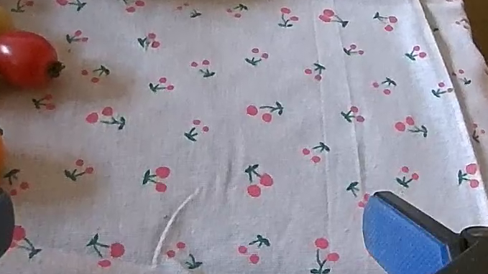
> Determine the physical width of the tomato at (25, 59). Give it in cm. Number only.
3.0
